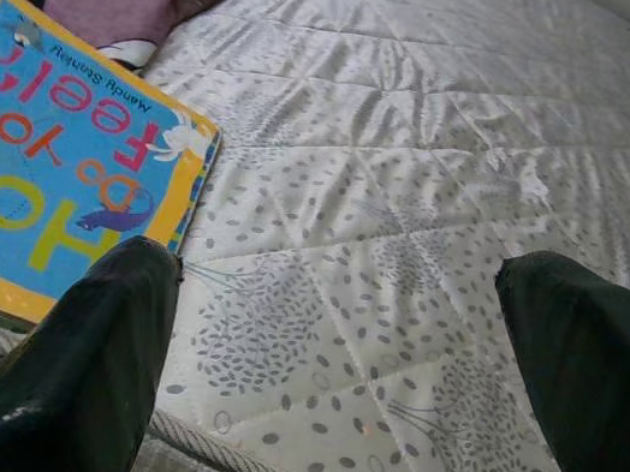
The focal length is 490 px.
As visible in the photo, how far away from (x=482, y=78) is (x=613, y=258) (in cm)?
28.7

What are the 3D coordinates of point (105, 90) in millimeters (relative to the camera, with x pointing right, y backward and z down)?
(-139, -323, -96)

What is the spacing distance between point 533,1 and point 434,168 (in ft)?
2.45

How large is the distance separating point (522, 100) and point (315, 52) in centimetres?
30.3

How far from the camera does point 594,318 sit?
0.07 m

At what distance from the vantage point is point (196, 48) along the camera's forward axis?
0.44 m

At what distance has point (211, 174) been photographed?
0.35m

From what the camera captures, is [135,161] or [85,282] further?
[135,161]

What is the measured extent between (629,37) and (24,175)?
4.140 feet

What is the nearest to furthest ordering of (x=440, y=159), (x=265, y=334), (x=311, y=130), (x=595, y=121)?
(x=265, y=334) < (x=311, y=130) < (x=440, y=159) < (x=595, y=121)

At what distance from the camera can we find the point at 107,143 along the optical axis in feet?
1.01

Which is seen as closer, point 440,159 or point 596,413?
point 596,413

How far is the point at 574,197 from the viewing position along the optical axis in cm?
53.4

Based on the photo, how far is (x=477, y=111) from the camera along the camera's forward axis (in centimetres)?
57.7

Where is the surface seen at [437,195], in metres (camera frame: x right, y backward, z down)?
(0.107, -0.436, -0.036)

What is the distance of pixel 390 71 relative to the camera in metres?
0.55

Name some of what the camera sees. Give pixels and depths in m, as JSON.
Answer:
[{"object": "book", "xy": [27, 201], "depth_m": 0.261}]

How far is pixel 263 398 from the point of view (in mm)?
258
